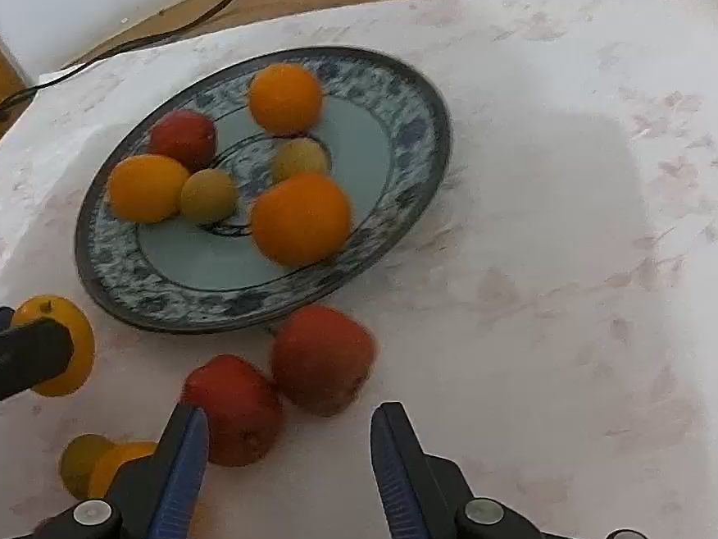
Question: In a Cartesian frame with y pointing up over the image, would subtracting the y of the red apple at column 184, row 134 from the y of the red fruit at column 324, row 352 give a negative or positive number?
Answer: negative

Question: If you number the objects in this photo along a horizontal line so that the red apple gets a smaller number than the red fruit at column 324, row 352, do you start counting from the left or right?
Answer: left

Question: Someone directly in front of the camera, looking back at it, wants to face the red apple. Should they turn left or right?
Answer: right

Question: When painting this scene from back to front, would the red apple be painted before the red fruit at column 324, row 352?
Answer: yes

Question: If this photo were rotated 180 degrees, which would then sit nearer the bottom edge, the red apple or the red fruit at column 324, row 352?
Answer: the red apple

